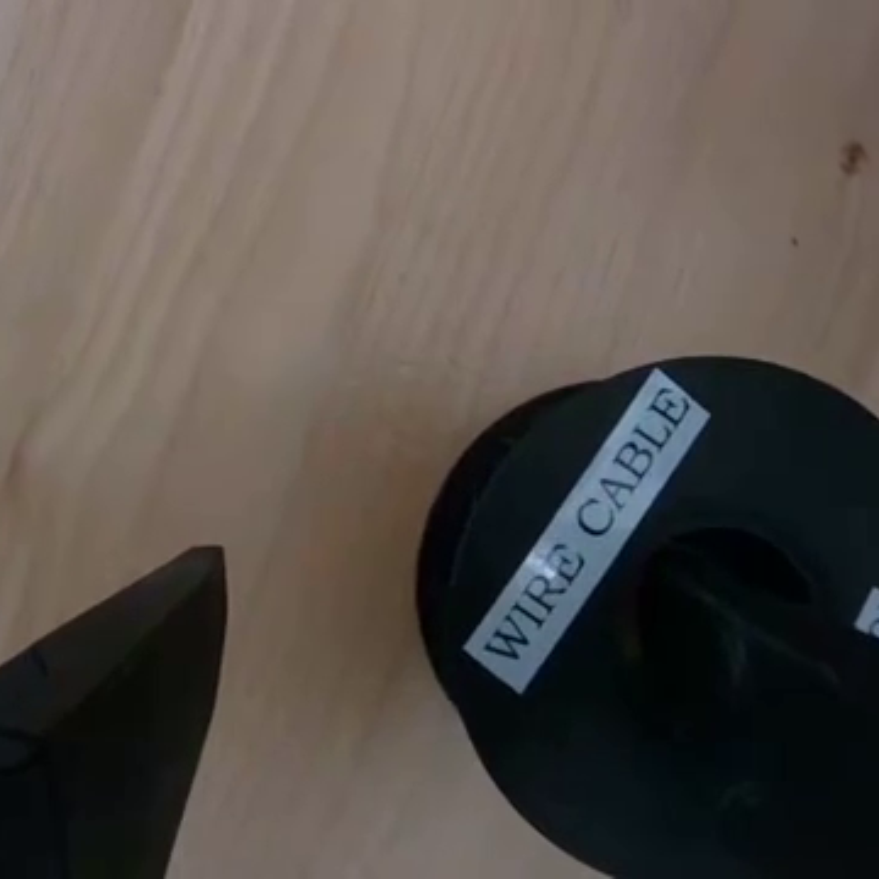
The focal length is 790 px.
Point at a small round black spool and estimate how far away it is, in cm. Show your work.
Location: (802, 499)
Edge pixels: (487, 767), (875, 418)
Size in the image = √((875 - 487)² + (767 - 418)²) = 522 px
Actual size ≈ 6.7 cm
Depth = focal length × actual size / size in the image = 790 × 6.7 / 522 = 10.1 cm
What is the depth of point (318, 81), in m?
0.131
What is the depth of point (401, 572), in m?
0.130
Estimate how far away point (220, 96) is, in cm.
13.0
